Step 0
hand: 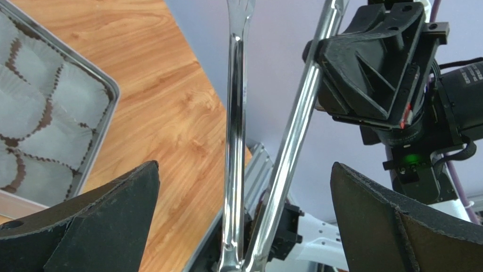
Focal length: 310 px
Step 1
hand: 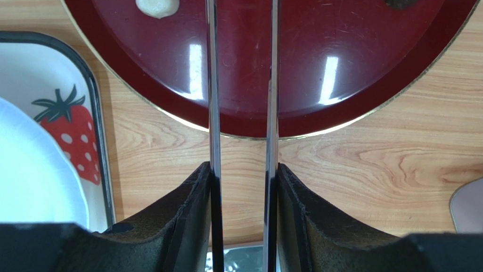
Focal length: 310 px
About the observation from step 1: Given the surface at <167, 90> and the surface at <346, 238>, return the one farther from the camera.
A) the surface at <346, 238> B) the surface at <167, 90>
B

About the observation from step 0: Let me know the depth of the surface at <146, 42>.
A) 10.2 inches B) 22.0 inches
B

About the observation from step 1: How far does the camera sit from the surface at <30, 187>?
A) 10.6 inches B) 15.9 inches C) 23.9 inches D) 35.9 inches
A

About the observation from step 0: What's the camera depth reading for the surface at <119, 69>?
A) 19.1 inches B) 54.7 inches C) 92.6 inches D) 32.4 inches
A

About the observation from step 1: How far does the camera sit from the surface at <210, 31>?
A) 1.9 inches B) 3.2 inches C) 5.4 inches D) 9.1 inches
D

